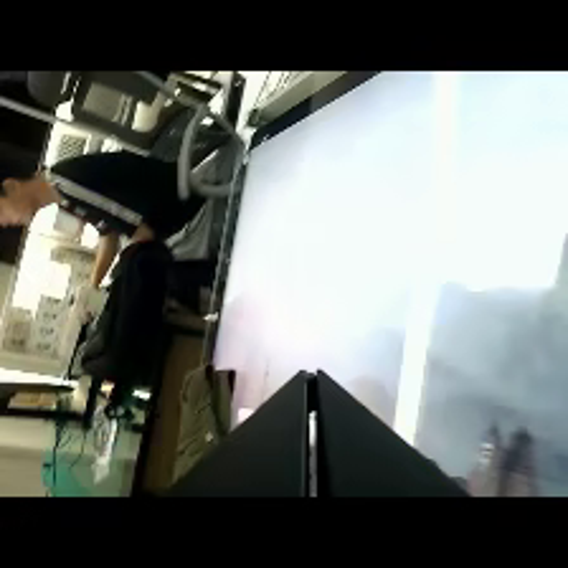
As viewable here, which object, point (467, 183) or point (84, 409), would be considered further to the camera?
point (84, 409)

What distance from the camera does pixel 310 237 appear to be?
95.3 centimetres

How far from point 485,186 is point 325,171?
329mm

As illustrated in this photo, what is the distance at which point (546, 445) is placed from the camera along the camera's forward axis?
551 mm

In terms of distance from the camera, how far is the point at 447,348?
26.47 inches

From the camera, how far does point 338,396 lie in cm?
14.3

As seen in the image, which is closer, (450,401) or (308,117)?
(450,401)

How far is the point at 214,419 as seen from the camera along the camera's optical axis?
1067 mm

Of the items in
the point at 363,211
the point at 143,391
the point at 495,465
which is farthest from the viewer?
the point at 143,391

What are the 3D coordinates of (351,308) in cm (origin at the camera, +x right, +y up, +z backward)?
(14.8, 0.9, -83.1)

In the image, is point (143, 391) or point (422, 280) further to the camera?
point (143, 391)

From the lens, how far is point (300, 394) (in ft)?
0.472

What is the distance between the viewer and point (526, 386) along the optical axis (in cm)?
58.2

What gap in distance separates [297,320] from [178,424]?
42.3 cm

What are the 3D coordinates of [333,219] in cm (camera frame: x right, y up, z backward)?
(13.4, 15.0, -91.0)

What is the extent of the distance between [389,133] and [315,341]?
322mm

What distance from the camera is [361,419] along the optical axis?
5.03 inches

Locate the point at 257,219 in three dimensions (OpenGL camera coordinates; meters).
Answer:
(0.019, 0.183, -1.116)

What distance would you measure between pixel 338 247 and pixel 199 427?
44.3 centimetres

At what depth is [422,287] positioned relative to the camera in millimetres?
725

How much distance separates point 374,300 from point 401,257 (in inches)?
2.76

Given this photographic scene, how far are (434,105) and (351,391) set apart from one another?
39.9 cm

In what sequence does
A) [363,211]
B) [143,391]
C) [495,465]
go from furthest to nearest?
1. [143,391]
2. [363,211]
3. [495,465]
